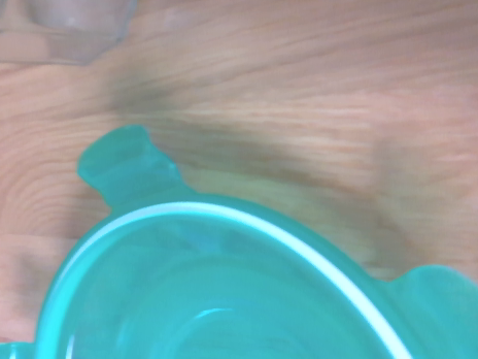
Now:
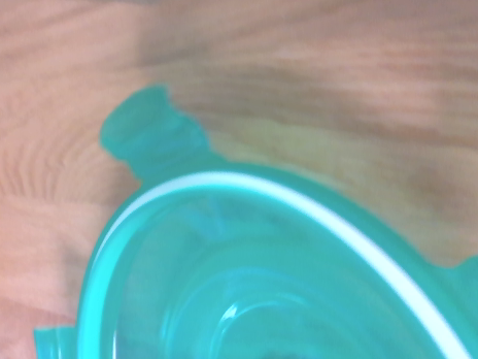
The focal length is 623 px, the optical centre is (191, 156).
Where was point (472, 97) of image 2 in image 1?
[330, 149]
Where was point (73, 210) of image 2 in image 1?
[15, 242]
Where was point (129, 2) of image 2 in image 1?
[65, 63]
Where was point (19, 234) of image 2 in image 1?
out of view
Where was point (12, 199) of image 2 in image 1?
out of view
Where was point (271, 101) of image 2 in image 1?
[183, 149]
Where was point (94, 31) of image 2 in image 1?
[35, 85]
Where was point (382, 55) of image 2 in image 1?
[266, 114]
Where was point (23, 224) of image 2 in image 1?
out of view
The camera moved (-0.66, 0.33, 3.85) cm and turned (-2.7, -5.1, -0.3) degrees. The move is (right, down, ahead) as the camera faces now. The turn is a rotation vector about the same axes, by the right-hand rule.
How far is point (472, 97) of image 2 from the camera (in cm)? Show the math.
Same point in image 1: (330, 149)
Lens distortion: small
Corrected for the turn = (330, 149) rotated by (2.7, 5.1, 0.3) degrees = (390, 120)
Shift in x = 390 - 472 = -82 px
Pixels from centre = 390 - 191 = 199 px
Depth = (focal length · move right - pixels from centre · move ahead) / shift = (623 · (-0.66) - 199 · 3.85) / (-82) = (-411.18 - 766.15) / (-82) = -1177.33 / (-82) = 14.4 cm
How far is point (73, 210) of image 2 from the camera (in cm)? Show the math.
Same point in image 1: (15, 242)
Lens distortion: small
Corrected for the turn = (15, 242) rotated by (2.7, 5.1, 0.3) degrees = (74, 210)
Shift in x = 74 - 73 = 1 px, too small to triangulate
Estimated depth ≈ 25.5 cm
